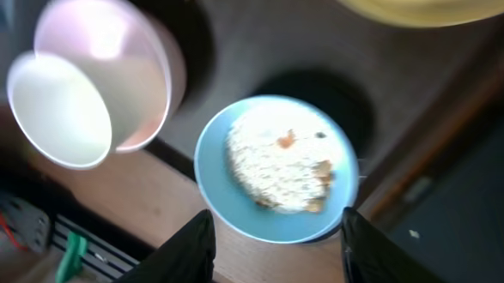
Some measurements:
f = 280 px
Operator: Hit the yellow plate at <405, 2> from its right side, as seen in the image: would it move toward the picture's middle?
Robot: yes
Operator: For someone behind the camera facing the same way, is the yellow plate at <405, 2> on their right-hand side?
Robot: yes
